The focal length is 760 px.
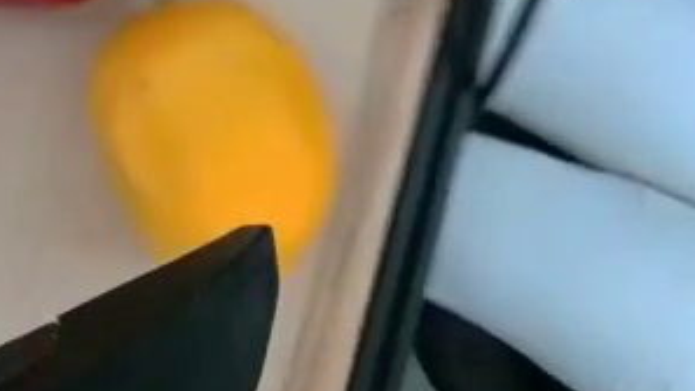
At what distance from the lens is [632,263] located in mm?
523

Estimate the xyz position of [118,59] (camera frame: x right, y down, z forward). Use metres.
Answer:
(-0.050, -0.030, 0.177)

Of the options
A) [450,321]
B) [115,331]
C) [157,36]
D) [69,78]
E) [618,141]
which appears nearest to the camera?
[115,331]

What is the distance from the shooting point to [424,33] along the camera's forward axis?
0.253m

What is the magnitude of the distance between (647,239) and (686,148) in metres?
0.077

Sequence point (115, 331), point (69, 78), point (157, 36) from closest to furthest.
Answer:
point (115, 331) → point (157, 36) → point (69, 78)

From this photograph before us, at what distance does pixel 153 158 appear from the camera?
0.578 feet

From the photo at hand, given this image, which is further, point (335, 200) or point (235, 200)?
point (335, 200)

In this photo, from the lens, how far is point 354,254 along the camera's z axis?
0.255 meters

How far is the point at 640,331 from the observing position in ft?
1.708

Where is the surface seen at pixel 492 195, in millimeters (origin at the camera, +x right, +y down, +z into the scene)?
(100, 0, 513)

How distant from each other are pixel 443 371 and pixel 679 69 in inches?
11.56

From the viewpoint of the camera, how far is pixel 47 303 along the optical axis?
0.709ft

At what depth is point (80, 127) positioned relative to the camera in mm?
212

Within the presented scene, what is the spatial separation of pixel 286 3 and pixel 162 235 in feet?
0.274

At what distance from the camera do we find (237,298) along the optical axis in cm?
9.8

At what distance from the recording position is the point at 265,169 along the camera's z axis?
0.601 ft

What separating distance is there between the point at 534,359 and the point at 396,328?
313 millimetres

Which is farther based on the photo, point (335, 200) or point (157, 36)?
point (335, 200)

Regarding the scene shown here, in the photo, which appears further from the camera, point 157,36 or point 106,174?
point 106,174

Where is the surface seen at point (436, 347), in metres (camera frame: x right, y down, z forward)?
(0.070, 0.116, 0.591)

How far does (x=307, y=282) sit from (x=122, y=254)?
0.056 meters

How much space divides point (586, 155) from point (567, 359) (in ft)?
0.492
